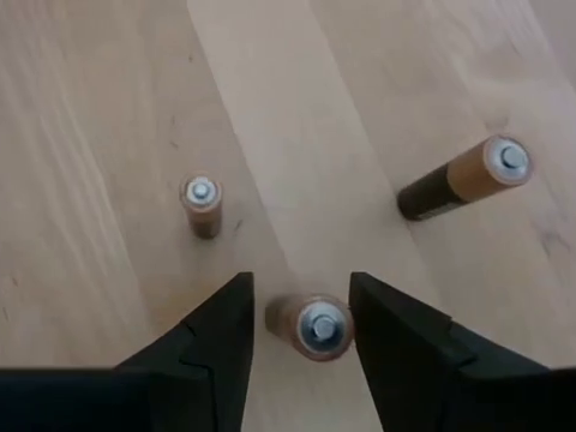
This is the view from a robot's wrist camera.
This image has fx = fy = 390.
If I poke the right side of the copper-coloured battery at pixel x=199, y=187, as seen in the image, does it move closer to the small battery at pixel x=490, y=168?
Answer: No.
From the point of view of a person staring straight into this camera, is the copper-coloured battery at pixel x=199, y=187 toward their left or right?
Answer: Right.
